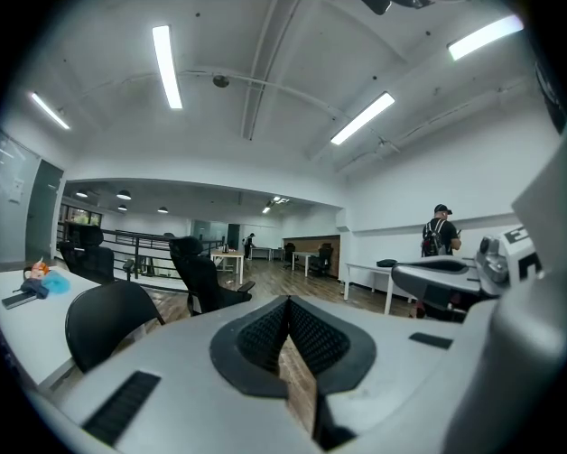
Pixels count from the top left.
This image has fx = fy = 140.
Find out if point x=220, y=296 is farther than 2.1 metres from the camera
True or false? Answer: false
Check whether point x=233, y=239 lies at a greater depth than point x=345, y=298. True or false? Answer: true
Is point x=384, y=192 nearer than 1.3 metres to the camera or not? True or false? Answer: false
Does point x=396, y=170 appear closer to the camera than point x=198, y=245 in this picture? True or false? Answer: false
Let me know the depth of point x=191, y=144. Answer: 2.67 metres
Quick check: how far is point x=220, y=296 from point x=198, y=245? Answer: 0.49 metres
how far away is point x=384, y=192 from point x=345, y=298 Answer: 2.63 metres
